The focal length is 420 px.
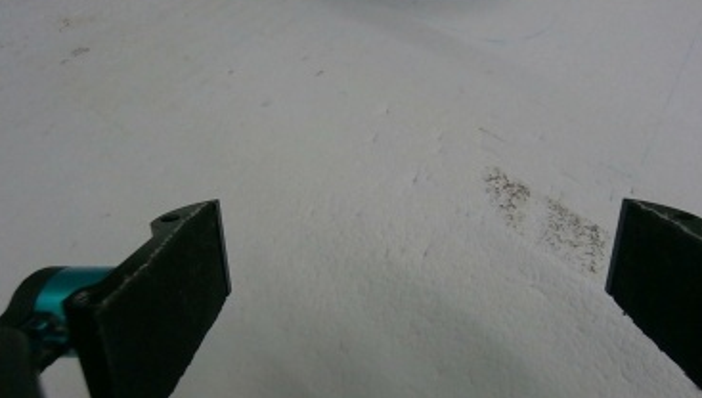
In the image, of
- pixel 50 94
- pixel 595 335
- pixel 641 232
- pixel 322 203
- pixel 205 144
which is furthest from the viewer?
pixel 50 94

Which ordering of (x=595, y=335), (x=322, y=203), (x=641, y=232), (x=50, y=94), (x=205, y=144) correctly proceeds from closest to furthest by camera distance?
1. (x=641, y=232)
2. (x=595, y=335)
3. (x=322, y=203)
4. (x=205, y=144)
5. (x=50, y=94)

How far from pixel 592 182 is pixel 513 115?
0.151ft

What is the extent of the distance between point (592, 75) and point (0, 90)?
287 millimetres

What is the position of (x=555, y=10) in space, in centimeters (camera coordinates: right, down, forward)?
(12.2, -11.3, 24.1)

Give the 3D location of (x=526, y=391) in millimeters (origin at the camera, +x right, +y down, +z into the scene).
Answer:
(51, 56, 117)

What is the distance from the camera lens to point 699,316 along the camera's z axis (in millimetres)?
70

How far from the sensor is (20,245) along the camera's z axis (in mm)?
152

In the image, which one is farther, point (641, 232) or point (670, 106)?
point (670, 106)

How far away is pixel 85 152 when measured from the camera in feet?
0.587

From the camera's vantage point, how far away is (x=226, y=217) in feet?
0.516

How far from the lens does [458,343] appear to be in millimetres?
126

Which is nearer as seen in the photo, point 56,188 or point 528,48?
point 56,188

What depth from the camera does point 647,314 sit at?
8.2 centimetres

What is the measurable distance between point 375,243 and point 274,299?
3.9 centimetres

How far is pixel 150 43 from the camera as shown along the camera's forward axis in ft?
0.741

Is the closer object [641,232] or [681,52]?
[641,232]

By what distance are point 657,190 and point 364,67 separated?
141 mm

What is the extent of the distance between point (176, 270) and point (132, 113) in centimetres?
14.5

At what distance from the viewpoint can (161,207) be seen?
0.160m

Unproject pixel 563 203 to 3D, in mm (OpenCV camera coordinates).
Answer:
(82, 2, 157)

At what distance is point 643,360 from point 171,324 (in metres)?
0.132

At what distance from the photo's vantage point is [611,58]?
8.35 inches
